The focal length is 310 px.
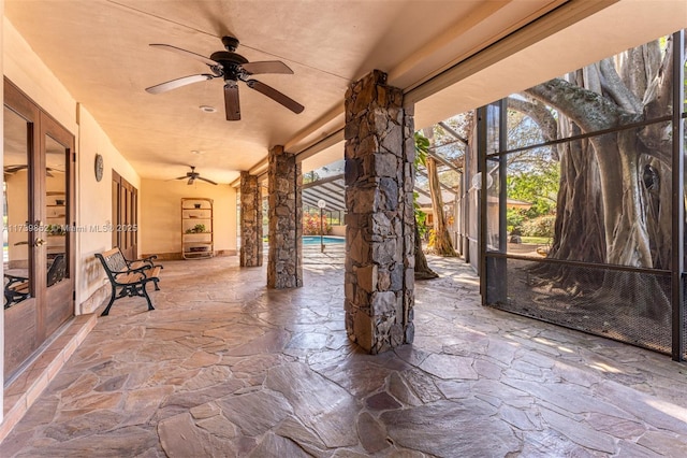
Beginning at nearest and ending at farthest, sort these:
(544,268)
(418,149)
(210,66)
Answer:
(210,66)
(544,268)
(418,149)

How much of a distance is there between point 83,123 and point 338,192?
10788 mm

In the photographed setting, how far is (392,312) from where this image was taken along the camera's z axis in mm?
2797

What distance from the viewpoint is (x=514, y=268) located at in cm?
391

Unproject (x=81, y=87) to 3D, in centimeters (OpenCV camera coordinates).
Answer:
(-258, -139, 300)

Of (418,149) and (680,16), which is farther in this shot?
(418,149)

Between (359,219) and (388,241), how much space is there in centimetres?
33

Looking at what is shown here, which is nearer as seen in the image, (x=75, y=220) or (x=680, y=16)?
(x=680, y=16)

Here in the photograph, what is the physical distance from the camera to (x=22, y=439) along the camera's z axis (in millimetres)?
1635

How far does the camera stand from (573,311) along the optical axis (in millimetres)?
3355

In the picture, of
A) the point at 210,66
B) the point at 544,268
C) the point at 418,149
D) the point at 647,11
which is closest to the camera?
the point at 647,11

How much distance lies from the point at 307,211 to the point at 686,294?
18.3m

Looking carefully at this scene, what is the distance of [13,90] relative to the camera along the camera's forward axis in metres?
2.22

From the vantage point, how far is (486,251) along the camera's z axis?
4.19m

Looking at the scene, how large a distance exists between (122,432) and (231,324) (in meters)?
1.76

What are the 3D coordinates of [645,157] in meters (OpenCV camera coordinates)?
(3.21, -0.76, 3.25)

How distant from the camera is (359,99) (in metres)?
2.80

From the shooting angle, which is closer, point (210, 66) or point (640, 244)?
point (210, 66)

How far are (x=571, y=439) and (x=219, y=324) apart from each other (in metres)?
3.21

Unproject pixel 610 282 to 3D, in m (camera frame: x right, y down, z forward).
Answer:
(2.66, 0.53, 3.04)

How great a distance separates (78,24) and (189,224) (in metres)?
8.25

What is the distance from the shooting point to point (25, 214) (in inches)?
94.5

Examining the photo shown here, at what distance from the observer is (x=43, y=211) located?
8.70 feet
